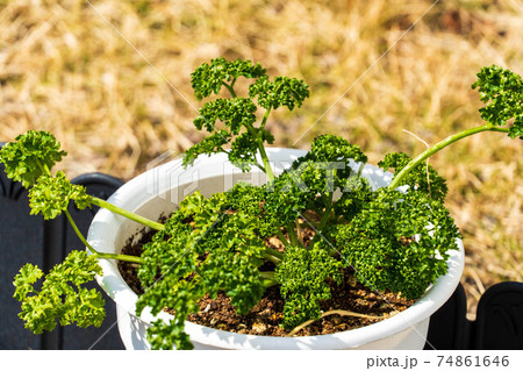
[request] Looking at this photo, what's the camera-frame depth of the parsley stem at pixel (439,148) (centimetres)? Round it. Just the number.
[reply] 60
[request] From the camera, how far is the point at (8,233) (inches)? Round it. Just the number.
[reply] 29
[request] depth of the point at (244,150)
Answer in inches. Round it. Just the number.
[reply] 24
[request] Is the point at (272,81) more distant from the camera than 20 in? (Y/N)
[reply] Y
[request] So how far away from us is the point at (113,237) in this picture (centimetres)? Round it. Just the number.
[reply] 62
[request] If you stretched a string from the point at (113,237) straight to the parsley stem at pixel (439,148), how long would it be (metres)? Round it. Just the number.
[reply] 0.21
